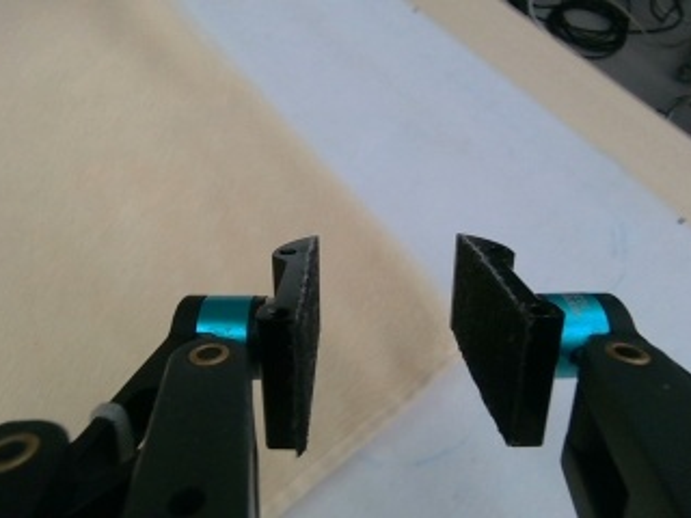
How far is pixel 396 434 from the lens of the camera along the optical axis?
187mm

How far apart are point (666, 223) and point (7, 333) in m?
0.314

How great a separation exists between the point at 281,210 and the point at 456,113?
116mm

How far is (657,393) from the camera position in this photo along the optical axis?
2.48 inches

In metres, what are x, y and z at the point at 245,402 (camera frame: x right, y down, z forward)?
(-0.013, 0.019, 0.061)

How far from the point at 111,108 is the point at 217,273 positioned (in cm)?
11.8

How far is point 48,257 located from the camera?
20.9cm

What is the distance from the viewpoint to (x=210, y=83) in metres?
0.263

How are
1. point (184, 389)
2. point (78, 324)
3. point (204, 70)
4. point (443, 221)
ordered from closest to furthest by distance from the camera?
1. point (184, 389)
2. point (78, 324)
3. point (443, 221)
4. point (204, 70)

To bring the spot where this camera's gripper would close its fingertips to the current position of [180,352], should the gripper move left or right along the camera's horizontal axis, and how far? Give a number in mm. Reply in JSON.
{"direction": "left", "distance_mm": 32}

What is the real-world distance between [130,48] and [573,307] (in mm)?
286

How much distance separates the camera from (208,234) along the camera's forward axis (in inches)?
8.63

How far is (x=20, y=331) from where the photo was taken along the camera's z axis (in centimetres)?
19.4

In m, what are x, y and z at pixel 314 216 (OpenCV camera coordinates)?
(-0.015, -0.020, 0.227)

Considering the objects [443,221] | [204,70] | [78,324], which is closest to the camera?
[78,324]

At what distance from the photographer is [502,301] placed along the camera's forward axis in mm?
87

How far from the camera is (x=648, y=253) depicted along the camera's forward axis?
232 mm

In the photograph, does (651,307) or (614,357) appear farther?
(651,307)

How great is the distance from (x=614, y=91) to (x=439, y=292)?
18.2cm

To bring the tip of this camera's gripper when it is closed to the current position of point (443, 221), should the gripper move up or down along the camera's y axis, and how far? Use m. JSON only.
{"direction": "up", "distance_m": 0.027}

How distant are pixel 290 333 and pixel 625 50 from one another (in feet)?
4.717

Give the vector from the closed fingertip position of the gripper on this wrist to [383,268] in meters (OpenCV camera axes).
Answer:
(0.010, -0.004, 0.106)

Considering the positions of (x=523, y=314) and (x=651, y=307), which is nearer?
(x=523, y=314)

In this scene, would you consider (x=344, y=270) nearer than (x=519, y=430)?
No

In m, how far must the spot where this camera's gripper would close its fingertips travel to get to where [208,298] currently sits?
0.041

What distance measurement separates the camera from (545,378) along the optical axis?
0.079m

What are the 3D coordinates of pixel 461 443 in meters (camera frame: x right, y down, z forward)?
(0.046, 0.074, 0.187)
